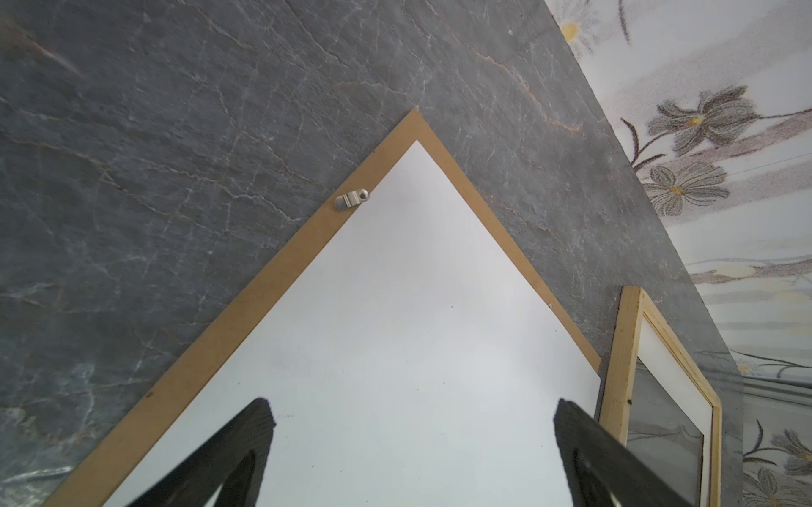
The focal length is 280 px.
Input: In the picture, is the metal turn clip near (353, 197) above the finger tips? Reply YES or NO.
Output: YES
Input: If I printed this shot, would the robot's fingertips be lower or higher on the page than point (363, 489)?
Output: higher
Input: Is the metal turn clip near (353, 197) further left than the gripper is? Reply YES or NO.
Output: YES
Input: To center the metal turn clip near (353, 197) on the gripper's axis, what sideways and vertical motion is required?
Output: left 34 millimetres; up 39 millimetres
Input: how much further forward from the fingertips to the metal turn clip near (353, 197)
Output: approximately 102 millimetres
